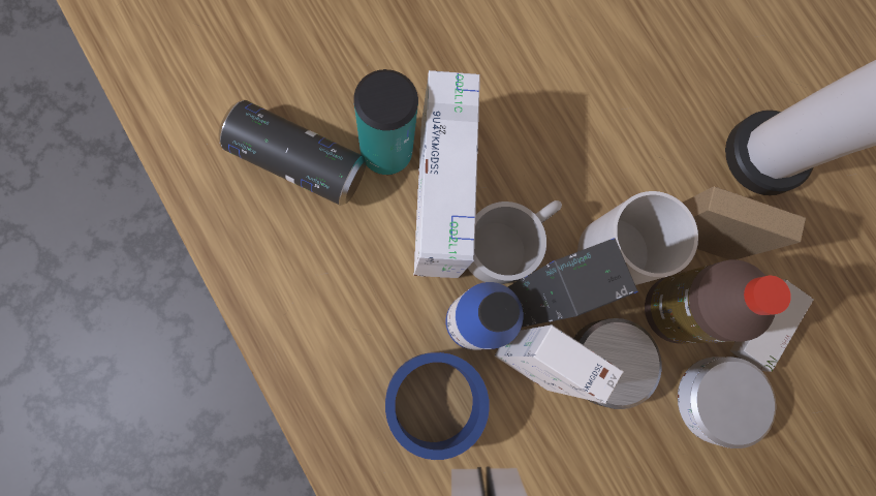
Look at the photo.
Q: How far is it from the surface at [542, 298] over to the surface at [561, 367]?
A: 6.7 cm
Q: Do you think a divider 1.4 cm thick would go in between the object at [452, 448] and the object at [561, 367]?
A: yes
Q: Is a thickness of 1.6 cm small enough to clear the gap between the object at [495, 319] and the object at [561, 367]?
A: no
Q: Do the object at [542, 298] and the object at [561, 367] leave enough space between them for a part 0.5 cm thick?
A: yes
